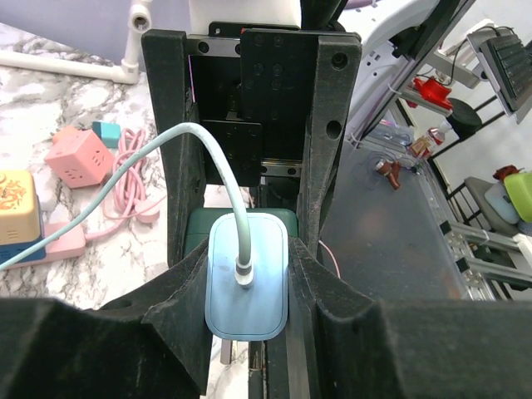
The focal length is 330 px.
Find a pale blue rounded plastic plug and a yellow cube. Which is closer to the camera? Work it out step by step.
Pale blue rounded plastic plug: pixel (241, 313), depth ≈ 10.7 cm
Yellow cube: pixel (19, 203), depth ≈ 31.2 cm
Compare the depths: 10.7 < 31.2
Answer: pale blue rounded plastic plug
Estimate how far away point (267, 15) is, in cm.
16.9
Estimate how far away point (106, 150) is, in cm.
50.8
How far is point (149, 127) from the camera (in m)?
0.650
